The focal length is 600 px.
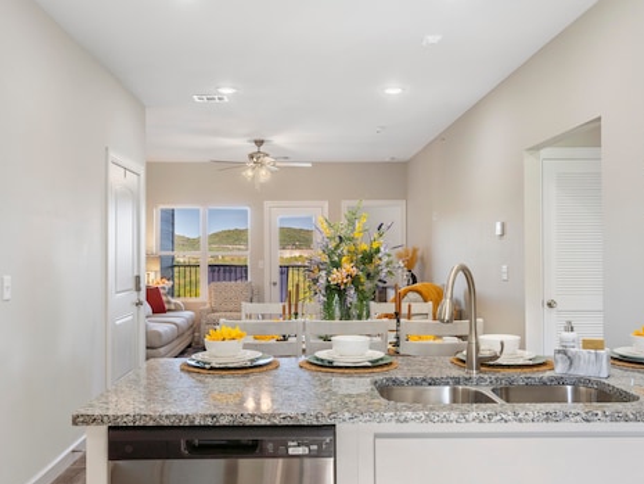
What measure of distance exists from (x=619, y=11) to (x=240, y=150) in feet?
17.6

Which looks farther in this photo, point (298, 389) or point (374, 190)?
point (374, 190)

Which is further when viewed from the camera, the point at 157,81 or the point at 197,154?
the point at 197,154

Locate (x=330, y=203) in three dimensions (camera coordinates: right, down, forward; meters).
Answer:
(0.12, -0.60, 9.23)

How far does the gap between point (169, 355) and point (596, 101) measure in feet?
17.5

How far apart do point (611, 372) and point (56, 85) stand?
129 inches

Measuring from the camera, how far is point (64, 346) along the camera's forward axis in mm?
3624

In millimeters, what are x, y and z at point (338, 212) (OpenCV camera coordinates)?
(252, -447, 9252)

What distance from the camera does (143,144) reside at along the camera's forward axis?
5.58 m

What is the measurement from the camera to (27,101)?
122 inches

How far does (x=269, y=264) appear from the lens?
917 cm

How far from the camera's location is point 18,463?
117 inches

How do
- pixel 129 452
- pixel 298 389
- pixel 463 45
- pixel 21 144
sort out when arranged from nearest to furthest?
pixel 129 452
pixel 298 389
pixel 21 144
pixel 463 45

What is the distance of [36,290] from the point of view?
10.6 feet

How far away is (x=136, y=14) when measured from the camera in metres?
3.44

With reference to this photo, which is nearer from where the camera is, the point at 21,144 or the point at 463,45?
the point at 21,144

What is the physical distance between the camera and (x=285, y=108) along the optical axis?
578 cm

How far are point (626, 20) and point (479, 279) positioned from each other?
117 inches

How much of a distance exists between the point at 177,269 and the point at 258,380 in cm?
755

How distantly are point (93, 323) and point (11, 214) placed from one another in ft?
4.70

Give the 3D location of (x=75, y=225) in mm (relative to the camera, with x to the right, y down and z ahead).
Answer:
(-1601, -108, 3820)

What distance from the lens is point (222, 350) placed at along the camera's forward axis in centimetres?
203

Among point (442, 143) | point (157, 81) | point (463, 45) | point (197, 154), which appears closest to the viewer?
point (463, 45)
